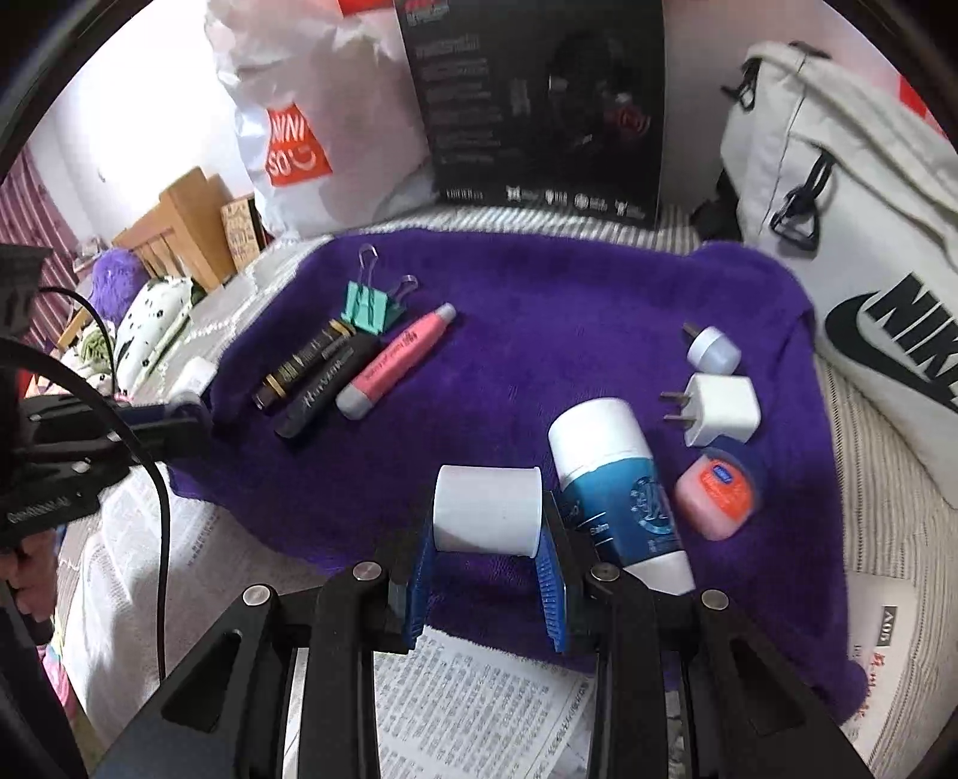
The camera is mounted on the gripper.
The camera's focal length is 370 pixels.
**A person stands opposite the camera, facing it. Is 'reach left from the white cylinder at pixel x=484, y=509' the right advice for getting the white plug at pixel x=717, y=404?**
Yes

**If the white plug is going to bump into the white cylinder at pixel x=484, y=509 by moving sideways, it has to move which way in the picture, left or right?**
Left

